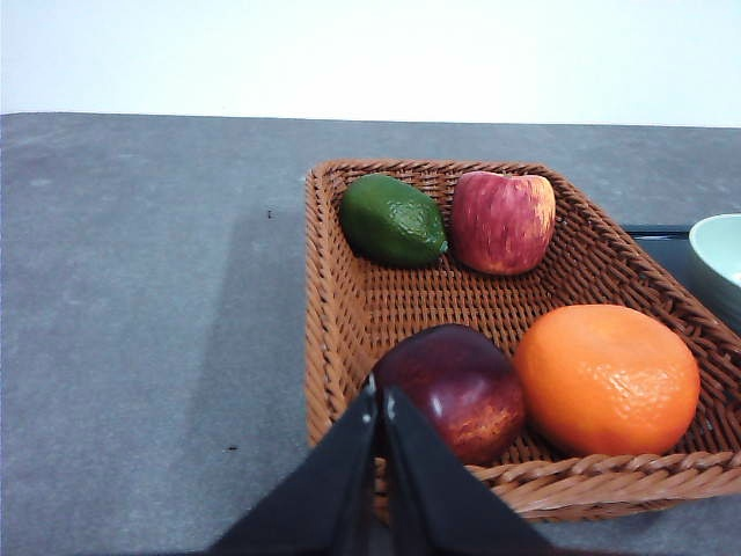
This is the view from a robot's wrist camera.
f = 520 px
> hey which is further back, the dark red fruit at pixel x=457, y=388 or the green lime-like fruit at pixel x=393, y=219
the green lime-like fruit
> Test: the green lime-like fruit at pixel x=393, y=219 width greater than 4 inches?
no
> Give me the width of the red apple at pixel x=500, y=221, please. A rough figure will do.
3 inches
